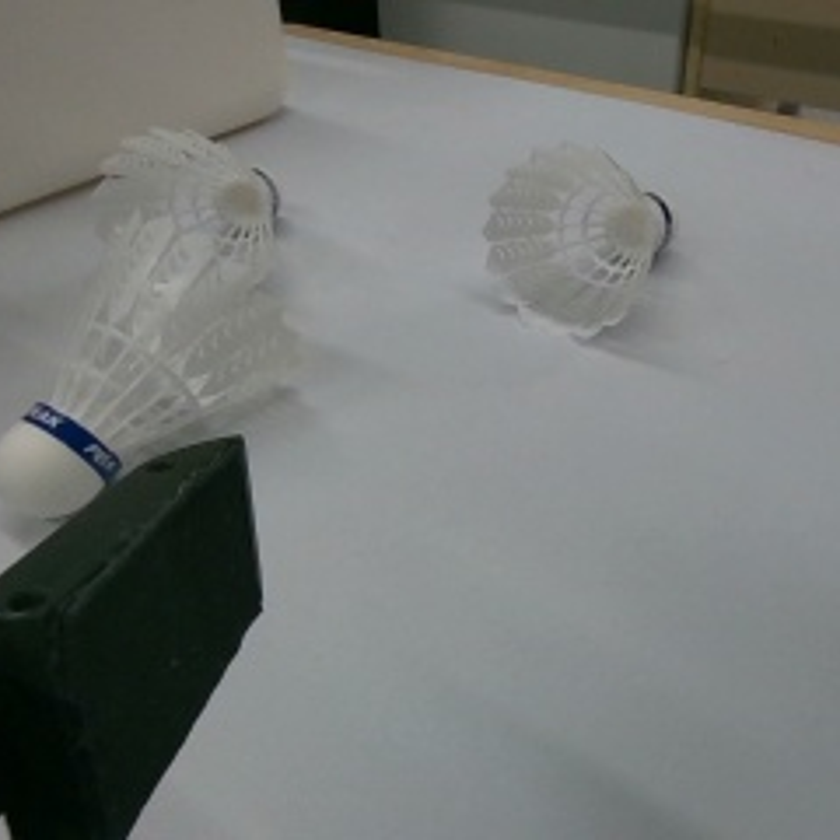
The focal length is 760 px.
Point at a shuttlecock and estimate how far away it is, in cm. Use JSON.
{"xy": [579, 229], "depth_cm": 25.8}
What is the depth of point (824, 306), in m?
0.275
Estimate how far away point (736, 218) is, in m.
0.334
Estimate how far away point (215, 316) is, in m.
0.202
